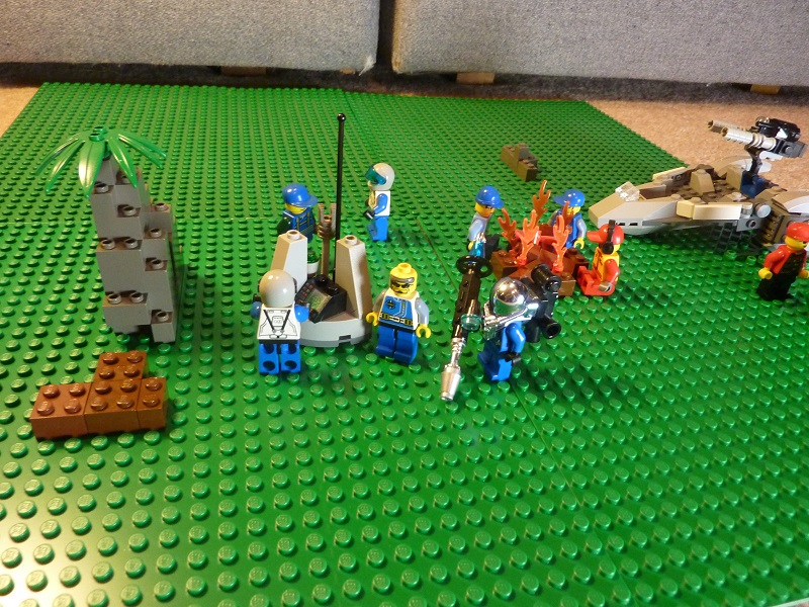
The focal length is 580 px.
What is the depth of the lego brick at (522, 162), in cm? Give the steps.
Opposite edges: (503, 145), (536, 177)
Physical span: about 3.4 cm
Apparent span = sqrt((536 - 503)^2 + (177 - 145)^2) = 46 px
Depth = focal length * physical span / apparent span = 580 * 3.4 / 46 = 42.9 cm
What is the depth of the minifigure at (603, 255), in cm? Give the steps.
Opposite edges: (611, 219), (594, 296)
Physical span: about 4.0 cm
Apparent span = sqrt((611 - 594)^2 + (296 - 219)^2) = 79 px
Depth = focal length * physical span / apparent span = 580 * 4.0 / 79 = 29.4 cm
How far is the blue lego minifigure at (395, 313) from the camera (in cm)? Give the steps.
Opposite edges: (402, 262), (402, 364)
Physical span: about 4.0 cm
Apparent span = 364 - 262 = 102 px
Depth = focal length * physical span / apparent span = 580 * 4.0 / 102 = 22.7 cm
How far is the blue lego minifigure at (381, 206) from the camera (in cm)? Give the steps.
Opposite edges: (380, 162), (377, 241)
Physical span: about 4.4 cm
Apparent span = sqrt((380 - 377)^2 + (241 - 162)^2) = 79 px
Depth = focal length * physical span / apparent span = 580 * 4.4 / 79 = 32.3 cm
